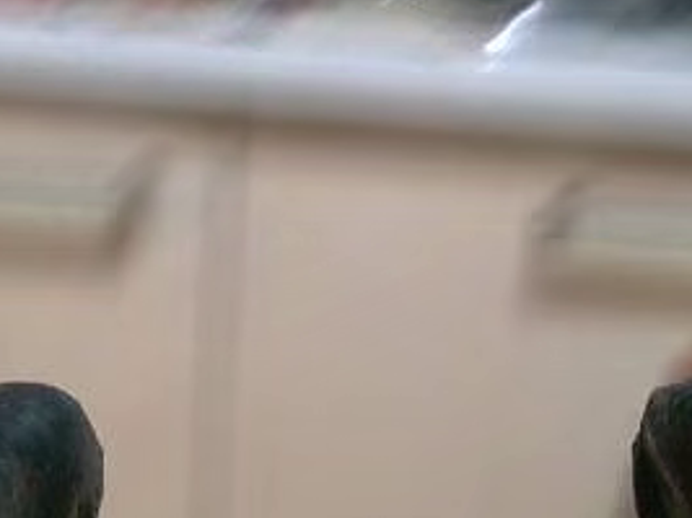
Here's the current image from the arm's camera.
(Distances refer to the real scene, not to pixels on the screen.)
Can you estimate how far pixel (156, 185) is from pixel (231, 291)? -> It comes to 8.2 cm.
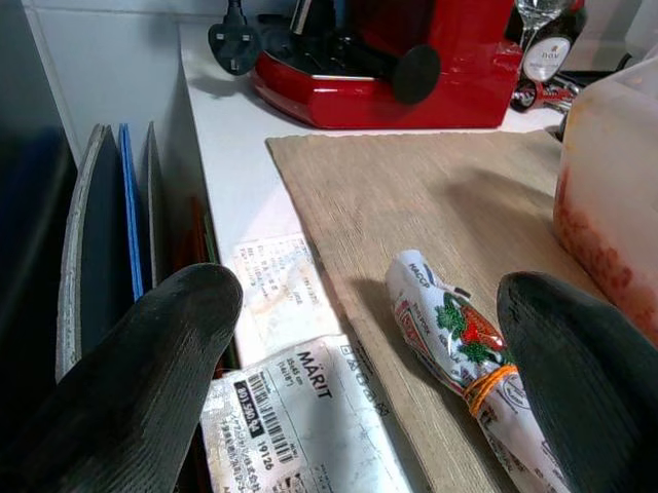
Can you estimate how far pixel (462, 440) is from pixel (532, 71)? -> It comes to 52.6 cm.
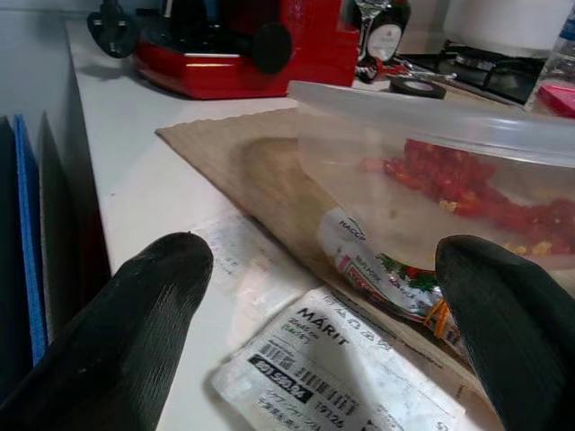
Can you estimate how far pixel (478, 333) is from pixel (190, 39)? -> It comes to 46.0 cm.
